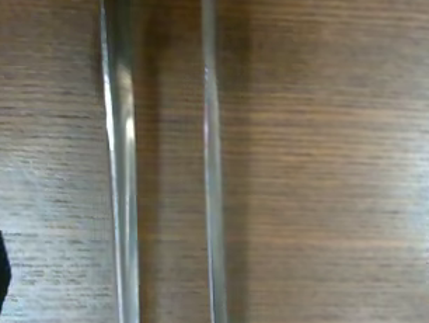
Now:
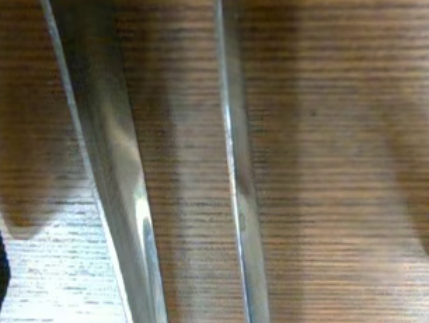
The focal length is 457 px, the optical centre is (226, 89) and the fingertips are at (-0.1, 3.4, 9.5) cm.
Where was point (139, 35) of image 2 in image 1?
out of view
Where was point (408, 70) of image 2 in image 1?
[327, 16]
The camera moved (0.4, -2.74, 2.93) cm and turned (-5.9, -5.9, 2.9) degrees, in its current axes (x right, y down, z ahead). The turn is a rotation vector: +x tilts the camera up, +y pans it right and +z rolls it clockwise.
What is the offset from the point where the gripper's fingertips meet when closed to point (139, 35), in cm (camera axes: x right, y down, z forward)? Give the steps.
Same point in image 1: out of view, so can't triangulate
Depth by eye ≈ 7.6 cm
Right of the camera = (x - centre x) * depth / focal length = (139 - 226) * 7.6 / 457 = -1.4 cm
Down from the camera = (y - centre y) * depth / focal length = (35 - 89) * 7.6 / 457 = -0.9 cm
From the fingertips = (right, down, depth) - fingertips = (-1.4, -0.9, 7.6) - (-0.1, 3.4, 9.5) = (-1.3, -4.3, -1.9) cm
Would the fingertips close on that exact spot? no
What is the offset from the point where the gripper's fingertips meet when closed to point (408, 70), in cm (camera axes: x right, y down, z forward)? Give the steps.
Same point in image 1: (327, 16)
Lens distortion: small
Corrected for the turn = (327, 16) rotated by (5.9, 5.9, -2.9) degrees = (375, -43)
Shift in y = -43 - 70 = -113 px
Pixels from centre = -43 - 89 = -132 px
Depth = (focal length * move down - pixels from centre * move ahead) / shift = (457 * (-2.74) - (-132) * 2.93) / (-113) = (-1252.18 - (-386.76)) / (-113) = -865.42 / (-113) = 7.7 cm
Right of the camera = (x - centre x) * depth / focal length = (408 - 226) * 7.7 / 457 = 3.1 cm
Down from the camera = (y - centre y) * depth / focal length = (70 - 89) * 7.7 / 457 = -0.3 cm
From the fingertips = (right, down, depth) - fingertips = (3.1, -0.3, 7.7) - (-0.1, 3.4, 9.5) = (3.2, -3.7, -1.8) cm
Would the fingertips close on that exact spot? no
